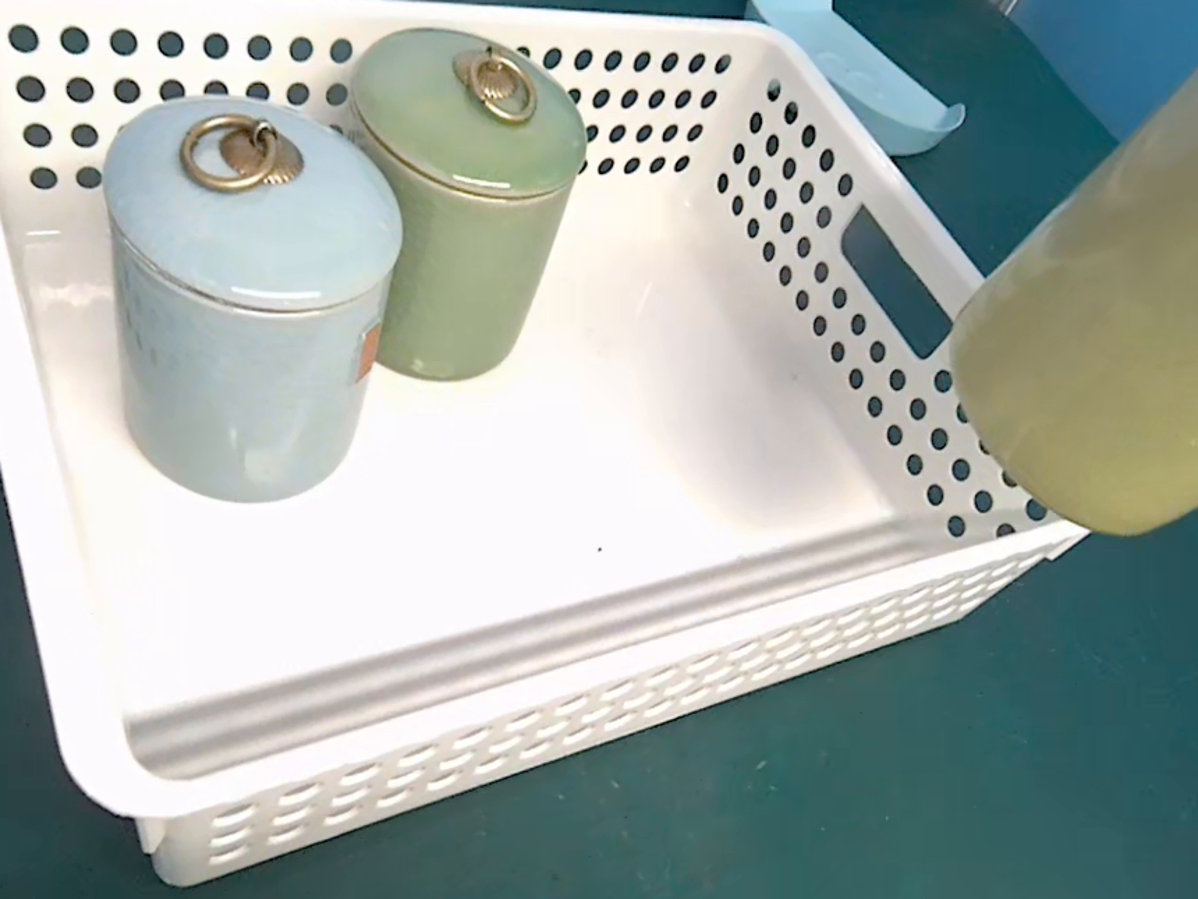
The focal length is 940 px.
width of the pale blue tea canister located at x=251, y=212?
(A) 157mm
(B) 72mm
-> (B)
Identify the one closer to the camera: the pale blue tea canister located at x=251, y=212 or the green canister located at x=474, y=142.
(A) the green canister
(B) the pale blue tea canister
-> (B)
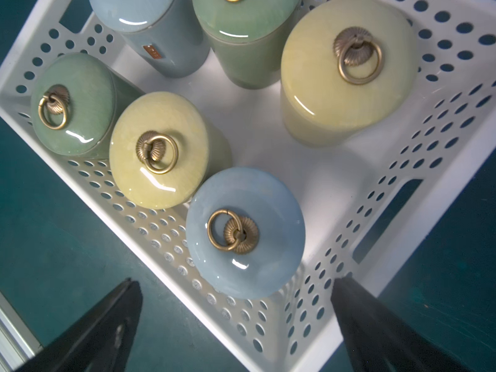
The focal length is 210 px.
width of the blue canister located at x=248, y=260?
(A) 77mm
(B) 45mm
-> (A)
